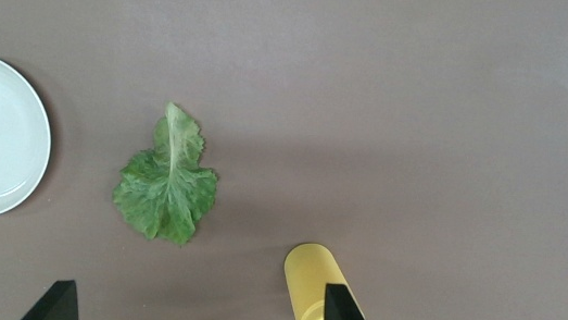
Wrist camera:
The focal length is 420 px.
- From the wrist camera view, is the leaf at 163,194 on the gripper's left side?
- Yep.
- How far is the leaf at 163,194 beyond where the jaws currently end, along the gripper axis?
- About 34.1 cm.
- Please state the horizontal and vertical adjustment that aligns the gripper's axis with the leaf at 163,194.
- 7.0 cm left, 4.4 cm down.
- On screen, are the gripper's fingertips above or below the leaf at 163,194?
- Below.
